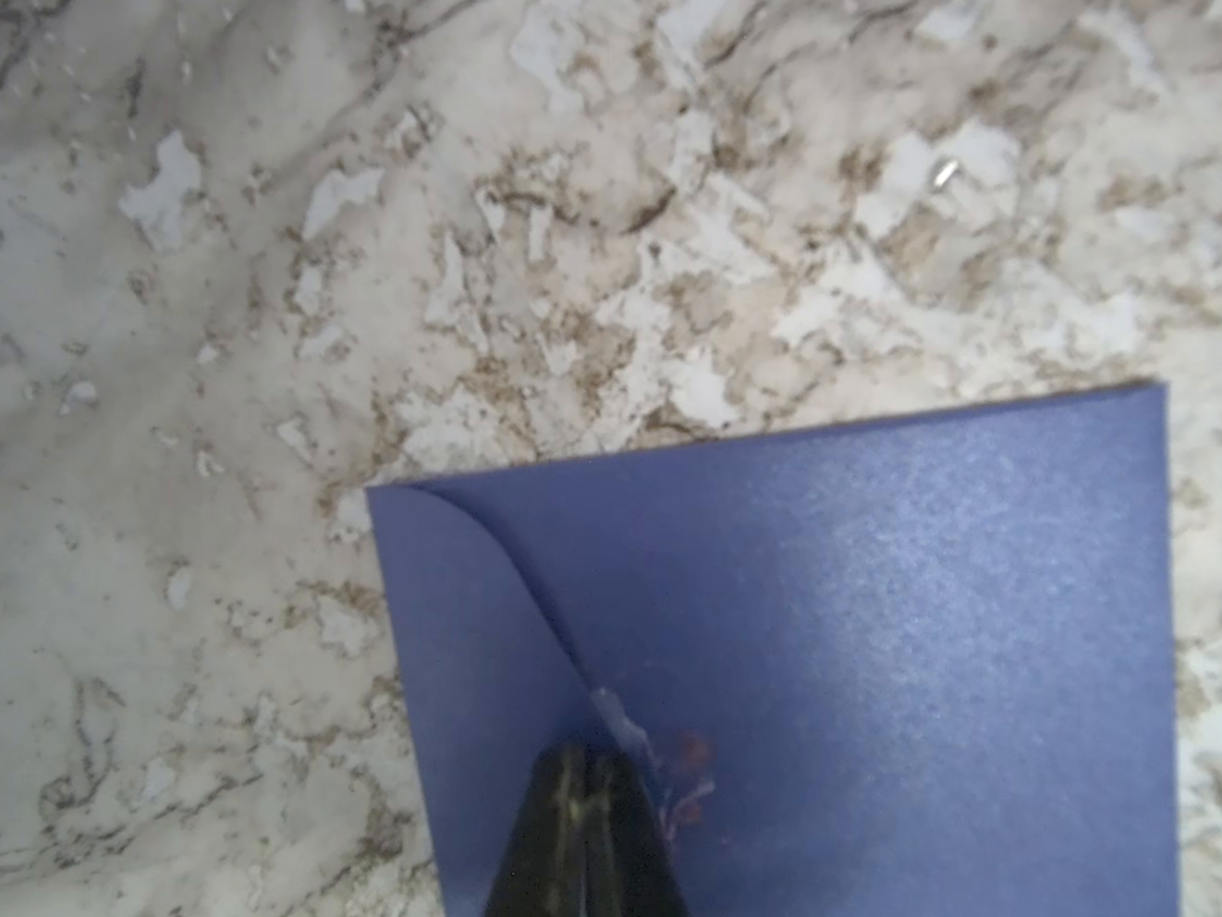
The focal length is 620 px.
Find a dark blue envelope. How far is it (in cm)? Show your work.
Location: (833, 624)
Endpoints: (406, 698), (1174, 674)
Apparent size = sqrt((1174 - 406)**2 + (698 - 674)**2) = 768 px
Actual size ~ 10.6 cm
Distance from the camera = focal length * actual size / apparent size = 620 * 10.6 / 768 = 8.6 cm
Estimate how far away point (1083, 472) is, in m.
0.079
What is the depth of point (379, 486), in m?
0.092
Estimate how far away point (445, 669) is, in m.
0.094
